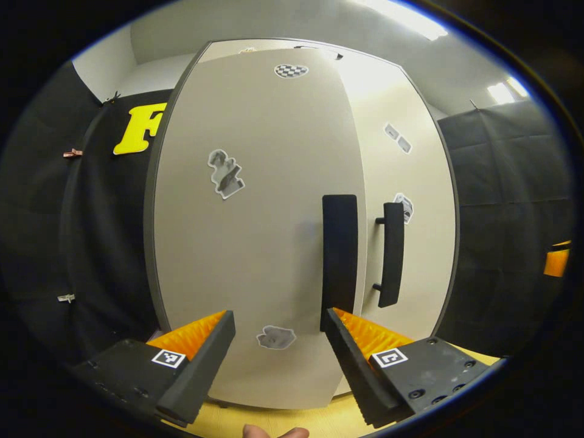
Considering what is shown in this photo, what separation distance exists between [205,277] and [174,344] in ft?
0.432

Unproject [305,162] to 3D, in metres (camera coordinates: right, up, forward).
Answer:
(0.016, 0.071, 0.207)

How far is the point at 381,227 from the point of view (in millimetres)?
254

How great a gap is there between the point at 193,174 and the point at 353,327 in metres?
0.241

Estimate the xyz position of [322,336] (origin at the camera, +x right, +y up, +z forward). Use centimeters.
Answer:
(3.9, -16.2, 19.5)

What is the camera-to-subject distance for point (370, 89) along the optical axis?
0.934 feet

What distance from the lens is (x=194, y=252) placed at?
20.5 cm

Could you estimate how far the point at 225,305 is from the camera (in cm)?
20.0

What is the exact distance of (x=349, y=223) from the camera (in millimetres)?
176

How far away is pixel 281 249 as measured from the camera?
0.665ft

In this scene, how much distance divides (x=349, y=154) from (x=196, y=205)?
0.189 m

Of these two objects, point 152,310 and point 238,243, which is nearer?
point 238,243

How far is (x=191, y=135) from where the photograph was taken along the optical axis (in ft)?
0.700

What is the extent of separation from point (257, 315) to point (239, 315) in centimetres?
2.2

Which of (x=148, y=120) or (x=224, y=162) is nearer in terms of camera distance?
(x=224, y=162)

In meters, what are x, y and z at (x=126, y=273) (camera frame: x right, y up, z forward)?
(-0.661, -0.248, 0.539)

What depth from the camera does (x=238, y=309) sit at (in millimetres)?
200

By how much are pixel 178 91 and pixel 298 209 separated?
313mm

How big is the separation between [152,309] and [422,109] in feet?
3.854

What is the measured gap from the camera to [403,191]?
27.4 cm
